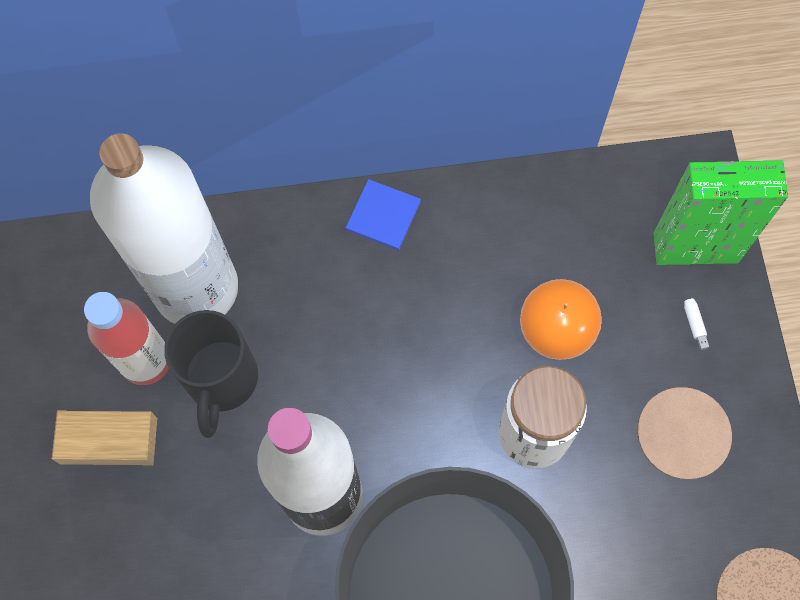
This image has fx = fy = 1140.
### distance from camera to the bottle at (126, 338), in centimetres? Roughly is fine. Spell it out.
one hundred one centimetres

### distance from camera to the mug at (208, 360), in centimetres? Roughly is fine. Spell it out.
one hundred thirteen centimetres

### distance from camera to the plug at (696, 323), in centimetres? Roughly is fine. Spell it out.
one hundred thirteen centimetres

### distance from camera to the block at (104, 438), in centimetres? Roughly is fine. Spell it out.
one hundred eight centimetres

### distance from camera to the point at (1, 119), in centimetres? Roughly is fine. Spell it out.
one hundred fifty-nine centimetres

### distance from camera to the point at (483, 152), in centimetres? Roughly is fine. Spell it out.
one hundred eighty-nine centimetres

